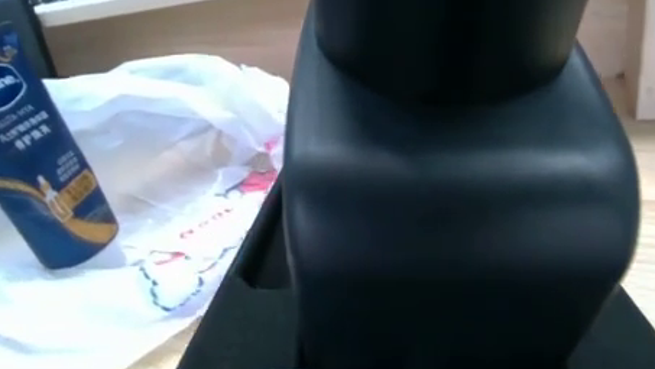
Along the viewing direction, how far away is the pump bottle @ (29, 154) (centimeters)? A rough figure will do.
33 cm
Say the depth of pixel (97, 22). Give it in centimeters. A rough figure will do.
67 cm
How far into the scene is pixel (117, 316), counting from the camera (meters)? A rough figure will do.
0.31 m
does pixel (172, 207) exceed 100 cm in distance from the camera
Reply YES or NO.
NO
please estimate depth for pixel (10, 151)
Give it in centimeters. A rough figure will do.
32 cm
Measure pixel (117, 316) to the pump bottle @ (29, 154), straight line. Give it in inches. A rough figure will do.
5 in
